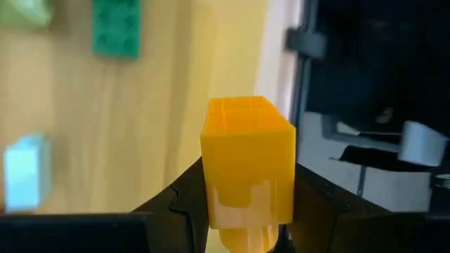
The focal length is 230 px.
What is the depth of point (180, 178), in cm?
8.0
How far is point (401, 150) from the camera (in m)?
0.562
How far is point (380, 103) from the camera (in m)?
0.649
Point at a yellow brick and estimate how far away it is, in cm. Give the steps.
Pixel: (245, 161)
Edges: (204, 174), (294, 174)
Apparent size = 294 - 204 = 90 px
True size: about 3.1 cm
Distance = focal length * true size / apparent size = 230 * 3.1 / 90 = 7.9 cm
